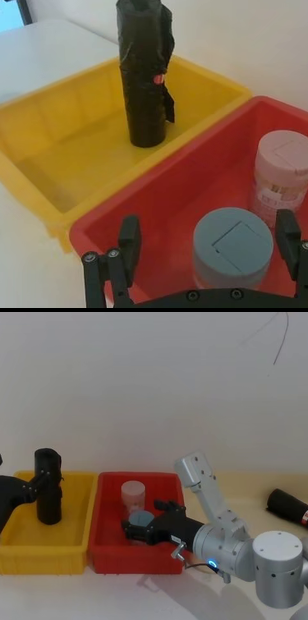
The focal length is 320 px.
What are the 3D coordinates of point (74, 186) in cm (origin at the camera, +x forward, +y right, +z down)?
(33.9, -7.9, 3.3)

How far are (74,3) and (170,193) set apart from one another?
49.8 cm

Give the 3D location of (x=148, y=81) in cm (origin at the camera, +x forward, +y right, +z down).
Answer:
(31.7, -0.5, -7.0)

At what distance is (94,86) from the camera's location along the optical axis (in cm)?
38.9

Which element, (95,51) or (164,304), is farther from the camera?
(95,51)

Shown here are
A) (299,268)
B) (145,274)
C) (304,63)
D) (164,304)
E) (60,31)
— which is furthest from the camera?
(60,31)

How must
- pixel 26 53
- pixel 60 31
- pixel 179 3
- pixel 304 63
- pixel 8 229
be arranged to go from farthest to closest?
pixel 60 31
pixel 26 53
pixel 179 3
pixel 304 63
pixel 8 229

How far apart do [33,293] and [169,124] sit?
0.229m

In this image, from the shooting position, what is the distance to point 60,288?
0.265 meters

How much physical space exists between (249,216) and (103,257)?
0.097 metres

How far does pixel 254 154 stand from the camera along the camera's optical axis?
35.0cm

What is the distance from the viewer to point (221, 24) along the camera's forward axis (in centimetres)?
40.2

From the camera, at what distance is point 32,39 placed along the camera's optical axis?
599 millimetres

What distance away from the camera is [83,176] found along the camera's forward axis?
348mm

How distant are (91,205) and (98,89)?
19.7 cm

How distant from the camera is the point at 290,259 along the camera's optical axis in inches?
5.63

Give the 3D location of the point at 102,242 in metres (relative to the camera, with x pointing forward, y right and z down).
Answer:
(0.239, -0.036, 0.063)

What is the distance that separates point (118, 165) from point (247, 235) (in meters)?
0.195

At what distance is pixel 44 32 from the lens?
622 mm

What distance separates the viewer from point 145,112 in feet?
1.116

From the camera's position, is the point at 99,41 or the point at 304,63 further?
the point at 99,41

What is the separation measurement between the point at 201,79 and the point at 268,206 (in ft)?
0.552

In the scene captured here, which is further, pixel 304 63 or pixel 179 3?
pixel 179 3
